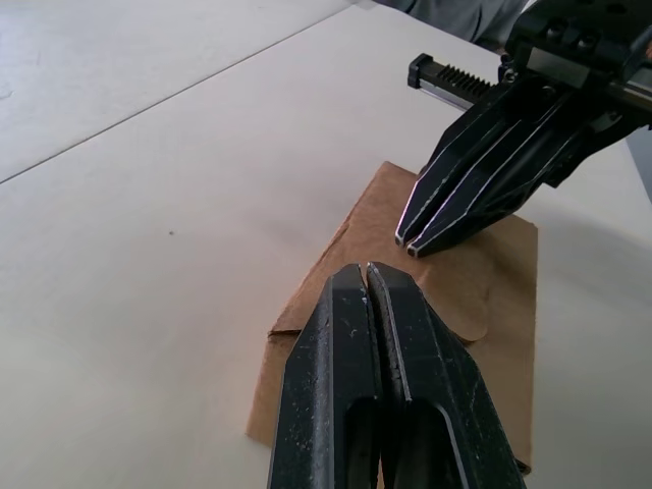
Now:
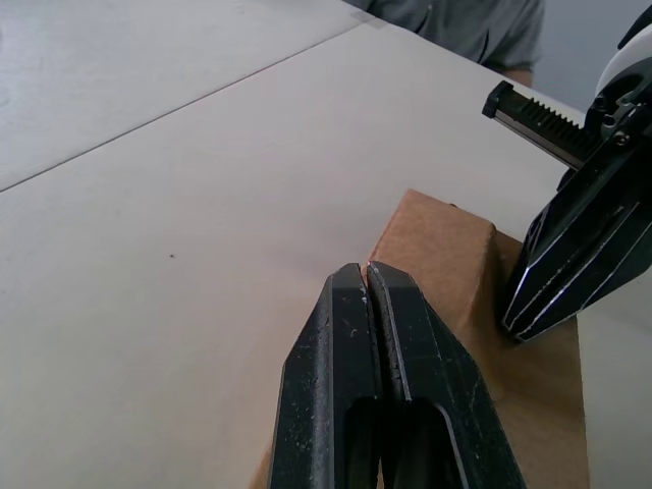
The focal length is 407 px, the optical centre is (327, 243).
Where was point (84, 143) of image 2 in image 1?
[84, 131]
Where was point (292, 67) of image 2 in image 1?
[283, 51]
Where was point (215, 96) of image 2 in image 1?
[207, 82]
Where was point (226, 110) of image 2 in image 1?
[219, 95]
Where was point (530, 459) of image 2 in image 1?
hidden
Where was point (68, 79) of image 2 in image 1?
[65, 72]
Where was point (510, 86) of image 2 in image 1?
moved
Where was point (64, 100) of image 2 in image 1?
[63, 91]
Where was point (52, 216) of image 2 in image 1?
[58, 199]
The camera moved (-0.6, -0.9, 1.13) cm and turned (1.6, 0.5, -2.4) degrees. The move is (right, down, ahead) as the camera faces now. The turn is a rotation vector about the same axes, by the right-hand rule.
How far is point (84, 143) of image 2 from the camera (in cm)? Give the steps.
In image 1: (84, 131)
Lens distortion: small
With the camera's turn undone = (84, 131) rotated by (-1.6, -0.5, 2.4) degrees = (86, 132)
Shift in y = 132 - 143 = -11 px
Pixels from centre = 132 - 243 = -111 px
Depth = (focal length · move down - pixels from centre · move ahead) / shift = (407 · (-0.9) - (-111) · 1.13) / (-11) = (-366.3 - (-125.43)) / (-11) = -240.87 / (-11) = 21.9 cm
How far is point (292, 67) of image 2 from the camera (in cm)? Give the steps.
In image 1: (283, 51)
Lens distortion: small
With the camera's turn undone = (283, 51) rotated by (-1.6, -0.5, 2.4) degrees = (288, 63)
Shift in x = 288 - 292 = -4 px, too small to triangulate
Estimated depth ≈ 37.2 cm
